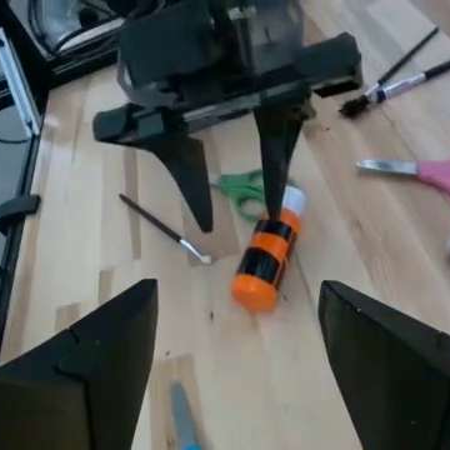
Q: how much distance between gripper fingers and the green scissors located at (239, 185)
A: Approximately 11.0 in
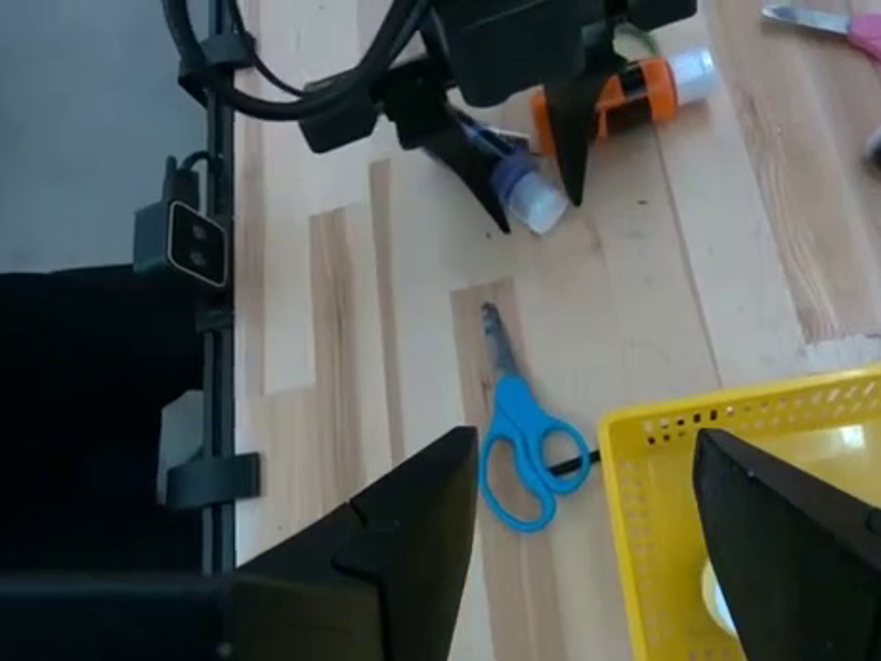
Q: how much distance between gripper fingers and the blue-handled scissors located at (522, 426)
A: Approximately 8.2 in
